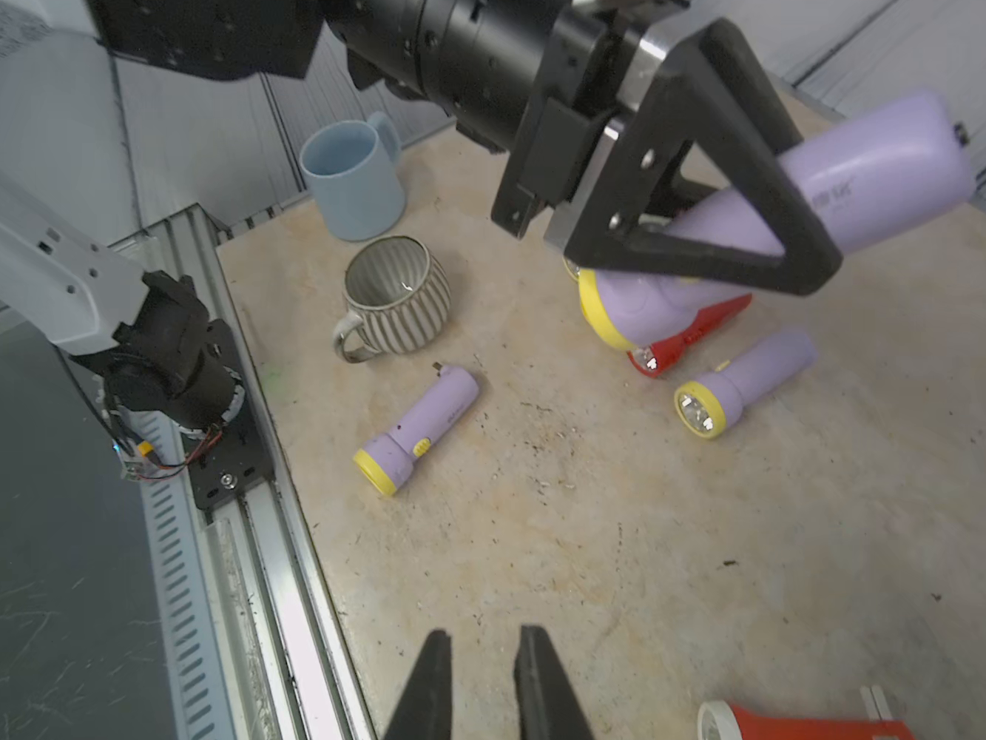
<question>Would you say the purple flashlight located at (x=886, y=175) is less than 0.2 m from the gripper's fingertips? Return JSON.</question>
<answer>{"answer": true}</answer>
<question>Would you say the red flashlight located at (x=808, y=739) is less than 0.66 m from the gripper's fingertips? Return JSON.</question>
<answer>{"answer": true}</answer>
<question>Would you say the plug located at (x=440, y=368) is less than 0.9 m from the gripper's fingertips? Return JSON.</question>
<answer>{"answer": true}</answer>
